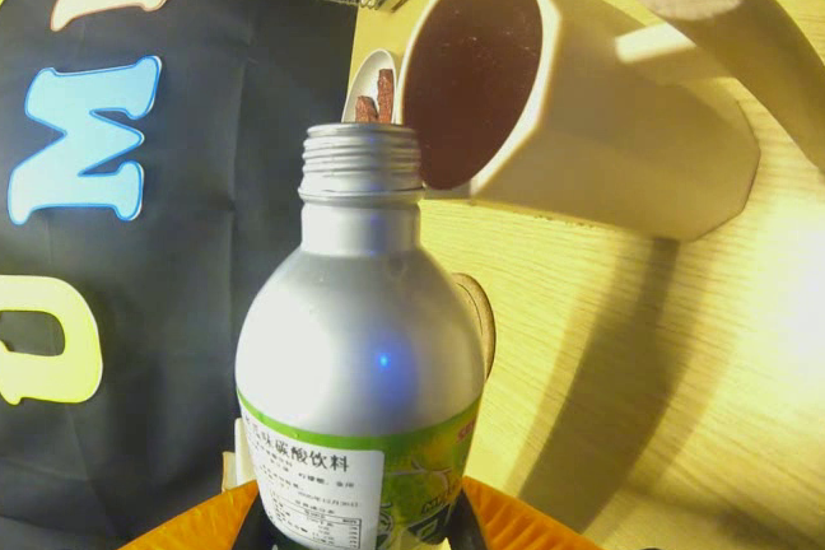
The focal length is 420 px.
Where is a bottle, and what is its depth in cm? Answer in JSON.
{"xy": [358, 341], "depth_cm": 8.3}
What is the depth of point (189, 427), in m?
0.738
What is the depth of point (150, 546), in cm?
9.0
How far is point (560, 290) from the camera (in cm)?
21.8
